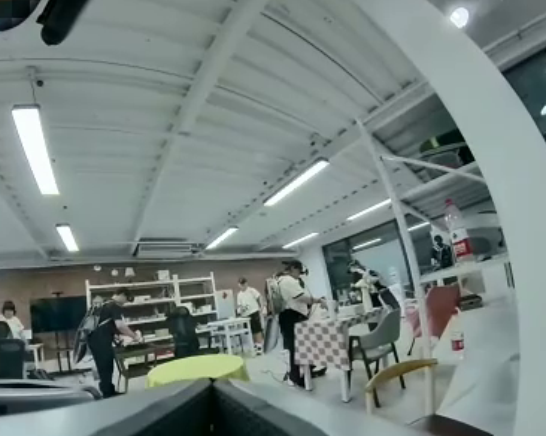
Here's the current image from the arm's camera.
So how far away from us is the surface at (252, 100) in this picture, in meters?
2.17 m.
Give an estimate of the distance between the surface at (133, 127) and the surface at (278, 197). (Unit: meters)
2.14 m.
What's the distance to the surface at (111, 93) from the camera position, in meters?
1.54 m.
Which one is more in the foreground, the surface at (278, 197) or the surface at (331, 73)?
The surface at (331, 73).
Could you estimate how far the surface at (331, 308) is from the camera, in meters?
1.98 m.
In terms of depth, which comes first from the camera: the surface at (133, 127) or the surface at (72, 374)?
The surface at (133, 127).
